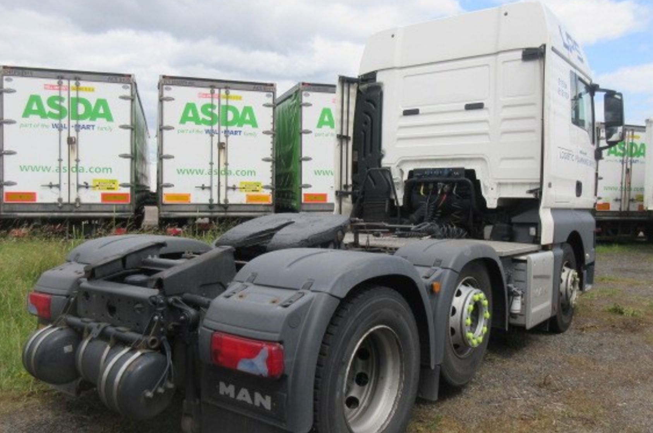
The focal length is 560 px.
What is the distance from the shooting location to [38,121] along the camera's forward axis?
34.7 feet

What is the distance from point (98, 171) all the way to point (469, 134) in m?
8.08

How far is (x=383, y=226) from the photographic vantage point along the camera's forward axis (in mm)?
5485

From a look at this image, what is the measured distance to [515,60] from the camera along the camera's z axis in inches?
209

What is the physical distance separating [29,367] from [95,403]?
883 millimetres

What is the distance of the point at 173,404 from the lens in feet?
11.4

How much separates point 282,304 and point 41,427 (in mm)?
2040

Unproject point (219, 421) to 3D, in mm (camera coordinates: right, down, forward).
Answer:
(-491, 936, 2564)

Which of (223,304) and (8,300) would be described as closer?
(223,304)

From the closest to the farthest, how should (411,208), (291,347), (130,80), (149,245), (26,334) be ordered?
1. (291,347)
2. (149,245)
3. (26,334)
4. (411,208)
5. (130,80)

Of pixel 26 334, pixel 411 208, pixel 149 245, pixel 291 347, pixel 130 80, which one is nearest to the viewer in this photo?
pixel 291 347

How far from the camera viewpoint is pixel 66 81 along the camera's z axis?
1056 centimetres

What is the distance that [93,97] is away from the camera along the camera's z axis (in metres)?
10.9

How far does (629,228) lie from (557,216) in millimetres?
14189

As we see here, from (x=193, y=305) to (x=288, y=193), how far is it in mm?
10733

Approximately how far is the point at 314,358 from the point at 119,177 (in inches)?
388

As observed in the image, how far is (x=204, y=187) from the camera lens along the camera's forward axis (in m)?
11.7

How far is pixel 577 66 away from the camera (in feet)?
19.9

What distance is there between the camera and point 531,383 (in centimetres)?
429

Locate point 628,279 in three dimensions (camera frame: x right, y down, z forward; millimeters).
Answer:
(5524, 1154, 10122)

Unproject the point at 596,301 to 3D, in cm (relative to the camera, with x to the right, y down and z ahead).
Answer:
(382, 120, 783)

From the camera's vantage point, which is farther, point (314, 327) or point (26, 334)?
point (26, 334)

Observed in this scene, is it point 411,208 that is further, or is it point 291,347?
point 411,208
